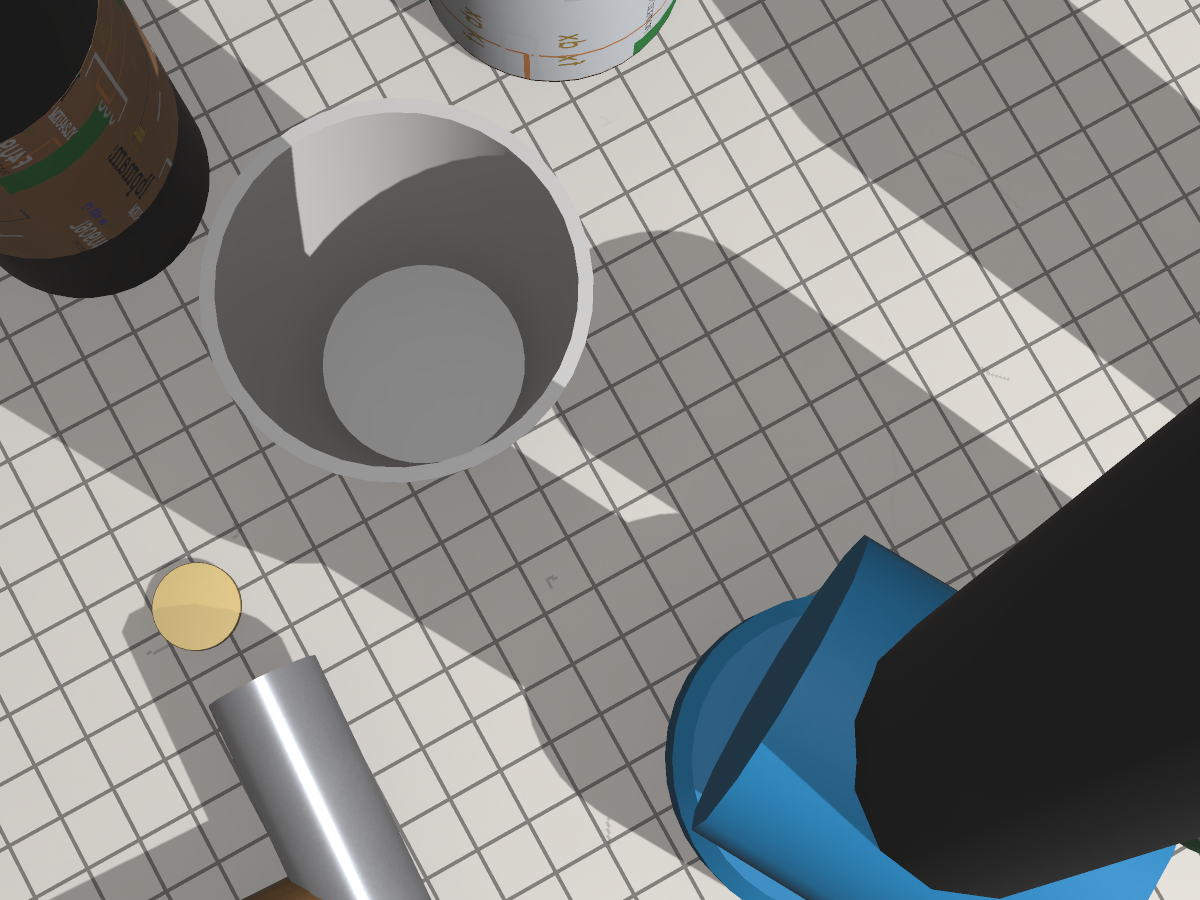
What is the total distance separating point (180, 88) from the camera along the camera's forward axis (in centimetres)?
46.3

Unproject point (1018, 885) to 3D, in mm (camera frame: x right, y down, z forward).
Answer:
(60, 63, 269)

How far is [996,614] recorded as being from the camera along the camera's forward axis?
8.87 inches

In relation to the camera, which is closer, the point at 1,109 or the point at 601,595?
the point at 1,109

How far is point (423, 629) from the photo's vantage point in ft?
1.464

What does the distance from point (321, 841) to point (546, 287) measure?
0.132m

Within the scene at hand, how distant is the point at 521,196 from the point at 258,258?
5.7 cm

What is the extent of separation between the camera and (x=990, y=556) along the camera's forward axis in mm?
452

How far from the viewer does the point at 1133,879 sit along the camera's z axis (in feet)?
0.921

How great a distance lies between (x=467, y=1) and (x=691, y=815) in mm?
190

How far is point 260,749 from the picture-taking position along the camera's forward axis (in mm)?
416

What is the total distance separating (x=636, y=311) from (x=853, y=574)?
0.174 metres

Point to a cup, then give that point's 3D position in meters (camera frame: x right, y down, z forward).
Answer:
(396,290), at (-0.049, -0.039, 0.454)

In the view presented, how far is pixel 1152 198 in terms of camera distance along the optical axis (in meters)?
0.466

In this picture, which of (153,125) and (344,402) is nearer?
(153,125)

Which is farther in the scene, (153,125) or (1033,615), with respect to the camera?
(153,125)

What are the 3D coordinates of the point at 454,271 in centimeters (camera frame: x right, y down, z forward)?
(-3.5, -4.3, 45.5)

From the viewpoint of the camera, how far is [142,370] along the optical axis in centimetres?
45.3
